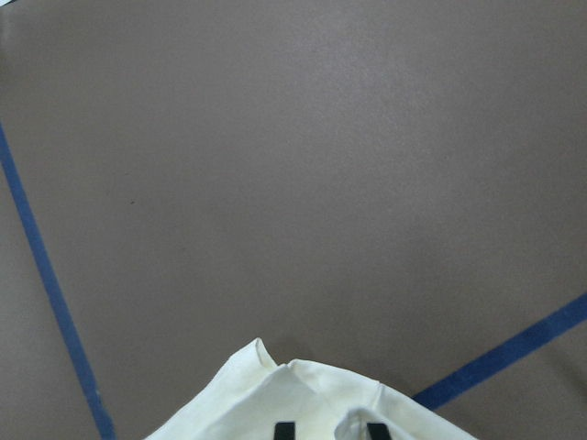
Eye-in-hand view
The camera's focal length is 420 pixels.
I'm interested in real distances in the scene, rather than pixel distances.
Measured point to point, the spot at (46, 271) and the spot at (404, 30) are 27.6 cm apart.
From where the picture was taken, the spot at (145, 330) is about 25.3 cm away.
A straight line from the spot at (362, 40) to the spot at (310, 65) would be 3.5 cm long.
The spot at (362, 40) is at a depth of 26.2 cm.
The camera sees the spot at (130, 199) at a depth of 27.7 cm.
